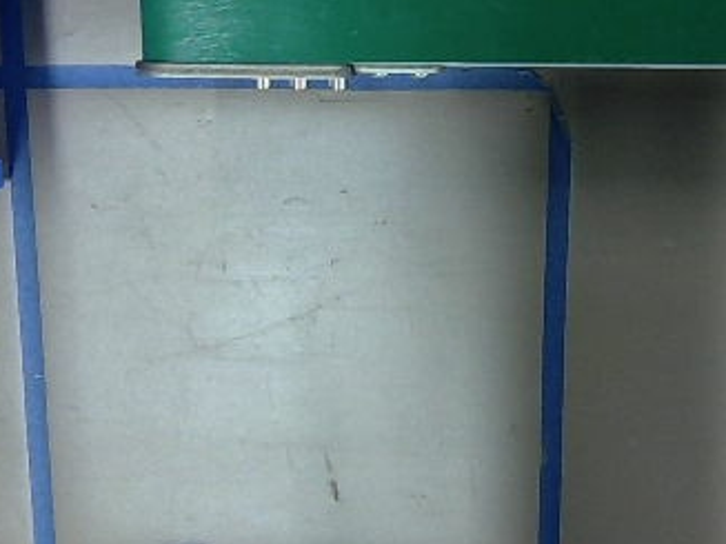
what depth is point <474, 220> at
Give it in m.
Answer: About 0.470 m.
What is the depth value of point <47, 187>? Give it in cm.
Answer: The camera is 48.5 cm from point <47, 187>.
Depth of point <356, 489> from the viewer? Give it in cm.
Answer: Roughly 51.0 cm.
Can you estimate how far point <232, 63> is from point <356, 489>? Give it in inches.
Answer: Close to 8.8 in.
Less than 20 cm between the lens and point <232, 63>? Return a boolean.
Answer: False
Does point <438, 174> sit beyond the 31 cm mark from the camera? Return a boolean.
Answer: True
